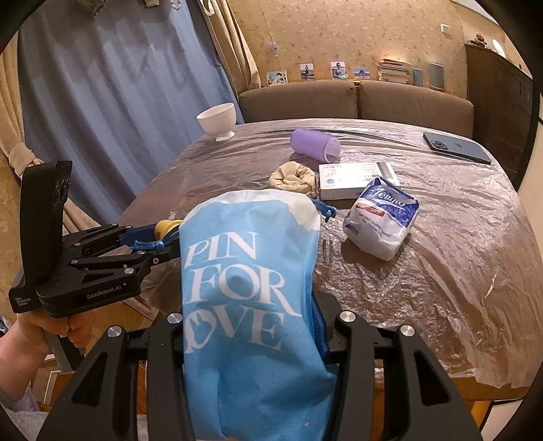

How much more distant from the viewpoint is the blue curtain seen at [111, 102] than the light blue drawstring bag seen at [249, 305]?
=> The blue curtain seen at [111, 102] is farther by 57.1 centimetres.
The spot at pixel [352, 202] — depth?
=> The depth is 21.3 centimetres.
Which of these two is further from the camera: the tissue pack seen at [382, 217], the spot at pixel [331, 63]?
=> The farther one is the spot at pixel [331, 63].
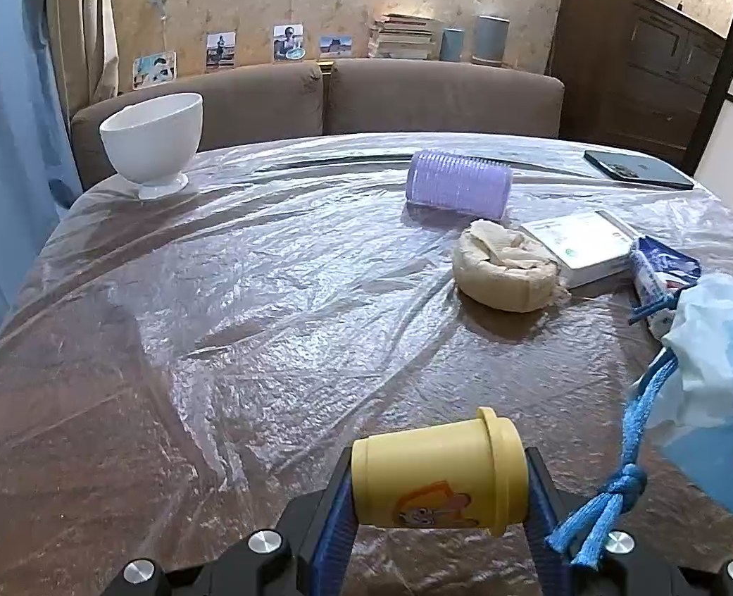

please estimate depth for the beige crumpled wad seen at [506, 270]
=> That's 21.0 centimetres.
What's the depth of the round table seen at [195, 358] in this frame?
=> 19.1 centimetres, roughly.
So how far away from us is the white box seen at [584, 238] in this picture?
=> I'd say 24.8 centimetres.
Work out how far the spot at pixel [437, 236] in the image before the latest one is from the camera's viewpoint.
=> It's 15.3 centimetres away.
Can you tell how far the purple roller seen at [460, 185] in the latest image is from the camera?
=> Close to 27.9 centimetres.
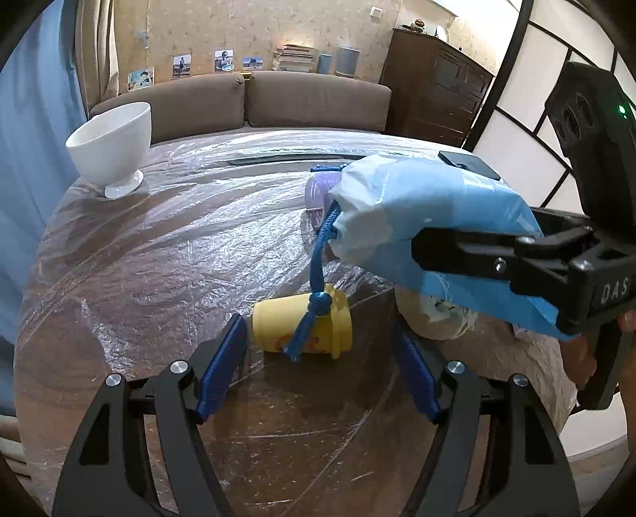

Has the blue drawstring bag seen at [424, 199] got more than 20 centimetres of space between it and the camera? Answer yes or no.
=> No.
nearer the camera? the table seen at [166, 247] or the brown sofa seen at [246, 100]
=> I'd say the table.
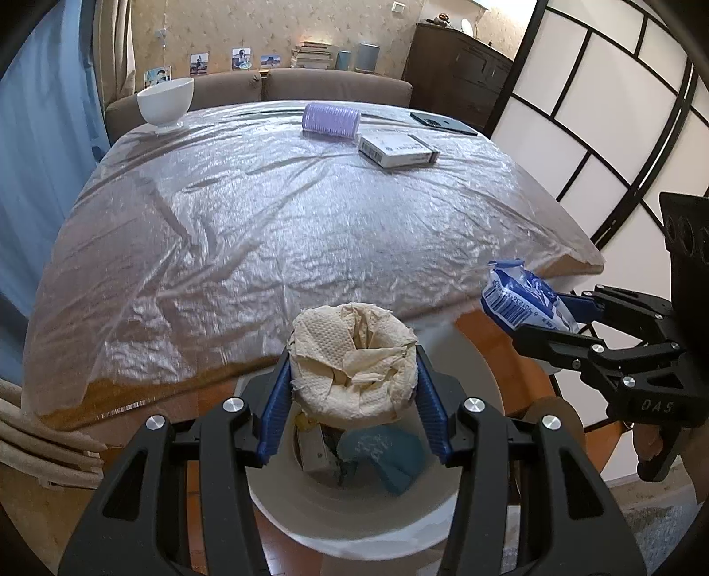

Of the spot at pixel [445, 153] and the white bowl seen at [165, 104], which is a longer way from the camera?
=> The spot at pixel [445, 153] lies farther out.
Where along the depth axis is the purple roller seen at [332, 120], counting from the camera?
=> Estimated at 28.7 centimetres.
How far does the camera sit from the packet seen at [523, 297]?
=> Roughly 12.1 centimetres from the viewpoint.
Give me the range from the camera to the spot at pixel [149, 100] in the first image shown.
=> Looks like 82.8 centimetres.
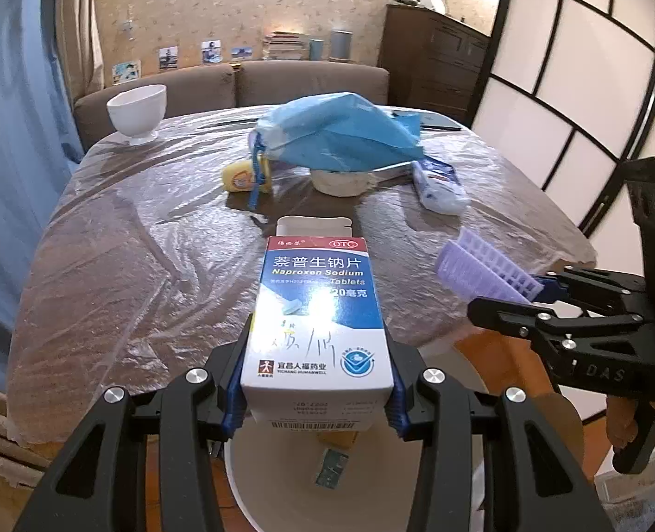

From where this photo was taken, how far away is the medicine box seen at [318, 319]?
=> Depth: 9.2 centimetres.
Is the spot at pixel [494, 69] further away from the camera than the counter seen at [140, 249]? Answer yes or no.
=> Yes.
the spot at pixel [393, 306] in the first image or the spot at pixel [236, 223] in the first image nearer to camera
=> The spot at pixel [236, 223] in the first image is closer.
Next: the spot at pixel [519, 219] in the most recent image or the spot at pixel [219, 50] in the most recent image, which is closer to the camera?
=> The spot at pixel [519, 219] in the most recent image, it seems.
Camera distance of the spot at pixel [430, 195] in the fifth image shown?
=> I'd say 25.8 centimetres.
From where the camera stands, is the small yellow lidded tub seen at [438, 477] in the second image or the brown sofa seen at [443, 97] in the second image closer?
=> The small yellow lidded tub is closest.
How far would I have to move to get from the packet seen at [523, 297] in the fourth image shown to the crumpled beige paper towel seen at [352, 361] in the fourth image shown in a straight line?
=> 9.4 centimetres or so.
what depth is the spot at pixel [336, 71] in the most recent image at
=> About 140.4 centimetres from the camera.
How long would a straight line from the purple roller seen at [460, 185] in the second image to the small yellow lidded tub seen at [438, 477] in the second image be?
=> About 22.4 centimetres, straight-line.
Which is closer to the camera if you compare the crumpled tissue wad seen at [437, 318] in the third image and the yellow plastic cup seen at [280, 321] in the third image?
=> The yellow plastic cup.
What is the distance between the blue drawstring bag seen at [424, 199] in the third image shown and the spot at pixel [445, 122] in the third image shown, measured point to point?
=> The distance is about 203.7 centimetres.
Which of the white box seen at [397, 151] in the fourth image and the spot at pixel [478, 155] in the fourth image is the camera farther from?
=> It would be the spot at pixel [478, 155] in the fourth image.
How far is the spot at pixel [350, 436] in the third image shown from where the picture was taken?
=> Somewhere near 9.7 centimetres.
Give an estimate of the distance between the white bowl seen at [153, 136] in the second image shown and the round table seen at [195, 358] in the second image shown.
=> Straight line: 18.3 centimetres.
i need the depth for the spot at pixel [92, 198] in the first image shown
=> Approximately 68.1 centimetres.
